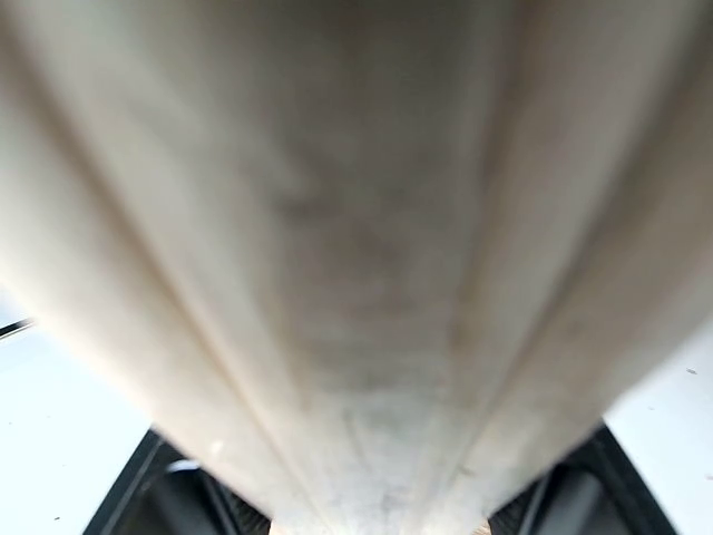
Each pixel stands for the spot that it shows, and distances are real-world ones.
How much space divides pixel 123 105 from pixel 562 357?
69 millimetres

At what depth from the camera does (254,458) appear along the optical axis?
0.185ft

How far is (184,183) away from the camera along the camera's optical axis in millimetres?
45

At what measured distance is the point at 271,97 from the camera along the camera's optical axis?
41 mm

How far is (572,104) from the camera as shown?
4.0cm

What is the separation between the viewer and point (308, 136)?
0.041 metres

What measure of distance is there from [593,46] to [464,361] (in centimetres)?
4.1

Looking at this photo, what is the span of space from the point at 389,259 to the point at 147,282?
0.122ft

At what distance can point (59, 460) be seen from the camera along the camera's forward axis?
0.839 feet

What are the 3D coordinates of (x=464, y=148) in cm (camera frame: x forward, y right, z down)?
(3.9, 1.1, -1.6)

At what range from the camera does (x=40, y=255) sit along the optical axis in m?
0.060

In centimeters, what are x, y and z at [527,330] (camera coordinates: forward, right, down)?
(4.4, 2.1, 0.5)

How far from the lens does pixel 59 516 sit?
21.7 centimetres

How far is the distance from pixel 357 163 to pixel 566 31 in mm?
28

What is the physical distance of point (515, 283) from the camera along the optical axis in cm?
4.4

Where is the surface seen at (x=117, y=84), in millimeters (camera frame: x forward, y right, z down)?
(46, -34, -28)

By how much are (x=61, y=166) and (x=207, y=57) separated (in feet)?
0.106

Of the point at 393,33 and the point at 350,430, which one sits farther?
the point at 350,430

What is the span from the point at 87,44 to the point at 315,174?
1.48 inches
